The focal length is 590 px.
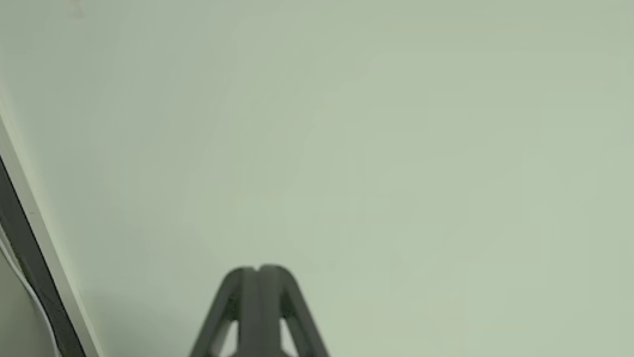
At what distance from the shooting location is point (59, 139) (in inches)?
24.52

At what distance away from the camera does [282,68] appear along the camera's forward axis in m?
0.573

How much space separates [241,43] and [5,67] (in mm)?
250

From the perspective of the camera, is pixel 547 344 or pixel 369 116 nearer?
pixel 369 116

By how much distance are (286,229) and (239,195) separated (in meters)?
0.067

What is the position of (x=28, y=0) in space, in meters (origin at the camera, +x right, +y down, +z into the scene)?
(-0.273, -0.170, 0.544)

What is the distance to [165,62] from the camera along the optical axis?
0.573m

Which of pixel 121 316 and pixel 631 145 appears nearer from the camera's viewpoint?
pixel 631 145

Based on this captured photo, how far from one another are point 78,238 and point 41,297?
0.117m

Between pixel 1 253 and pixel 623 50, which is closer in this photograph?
pixel 623 50

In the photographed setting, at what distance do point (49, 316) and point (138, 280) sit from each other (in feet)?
0.482

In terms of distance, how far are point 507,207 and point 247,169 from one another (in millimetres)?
275

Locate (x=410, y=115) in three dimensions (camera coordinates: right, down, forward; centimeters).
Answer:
(8.8, -5.8, 59.1)

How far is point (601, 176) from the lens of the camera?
61.7cm

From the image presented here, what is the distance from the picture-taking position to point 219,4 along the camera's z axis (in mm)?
542

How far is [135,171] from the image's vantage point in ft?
2.100

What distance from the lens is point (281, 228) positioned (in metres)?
0.671

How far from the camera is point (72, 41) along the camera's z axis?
56.4cm

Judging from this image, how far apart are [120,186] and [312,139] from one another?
9.00 inches

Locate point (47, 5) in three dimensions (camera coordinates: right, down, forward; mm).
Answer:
(-255, -165, 546)

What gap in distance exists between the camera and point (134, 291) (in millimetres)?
737
